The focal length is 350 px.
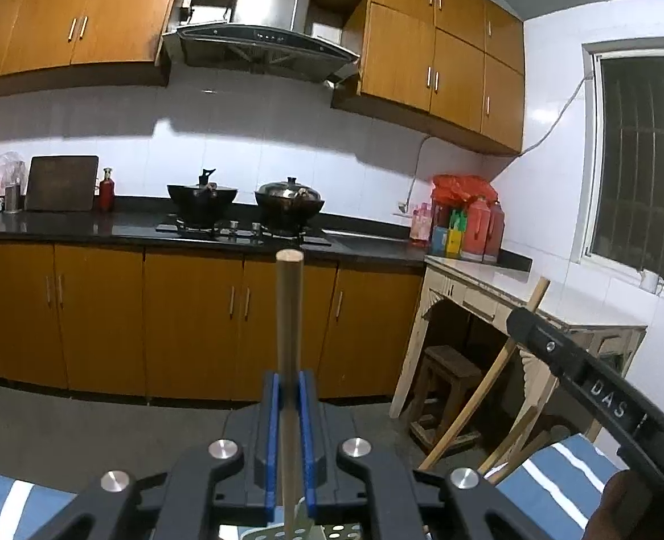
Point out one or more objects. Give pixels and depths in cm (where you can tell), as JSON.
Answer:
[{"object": "gas hob", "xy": [242, 228], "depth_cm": 145.5}, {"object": "wok", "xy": [201, 196], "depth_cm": 132.6}, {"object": "dark countertop", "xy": [73, 220]}, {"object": "steel range hood", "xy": [262, 38], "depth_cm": 119.9}, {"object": "upright chopstick", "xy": [290, 356]}, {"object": "lidded pot", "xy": [290, 197], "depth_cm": 147.4}]

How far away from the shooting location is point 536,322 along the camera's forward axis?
166 millimetres

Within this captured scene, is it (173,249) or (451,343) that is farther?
(451,343)

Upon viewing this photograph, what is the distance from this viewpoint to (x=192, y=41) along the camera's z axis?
3.833 ft

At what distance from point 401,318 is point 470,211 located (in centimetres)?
78.3

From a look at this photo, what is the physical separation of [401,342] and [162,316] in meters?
1.075

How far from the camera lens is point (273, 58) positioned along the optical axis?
1408mm

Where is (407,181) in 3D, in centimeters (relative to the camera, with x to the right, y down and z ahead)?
(46.4, -53.4, 204.8)

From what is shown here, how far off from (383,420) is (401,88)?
5.227 ft

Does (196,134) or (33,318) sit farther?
(196,134)

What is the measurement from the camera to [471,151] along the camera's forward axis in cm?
215.0

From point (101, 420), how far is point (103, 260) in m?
0.673

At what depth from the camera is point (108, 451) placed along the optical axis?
965 millimetres

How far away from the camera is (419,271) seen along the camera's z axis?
154.1 centimetres

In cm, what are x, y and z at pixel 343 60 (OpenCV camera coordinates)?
(7.5, -93.0, 135.2)

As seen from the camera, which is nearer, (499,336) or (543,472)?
(543,472)

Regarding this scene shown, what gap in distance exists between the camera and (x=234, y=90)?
1.611 meters

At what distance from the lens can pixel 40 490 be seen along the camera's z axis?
0.796ft
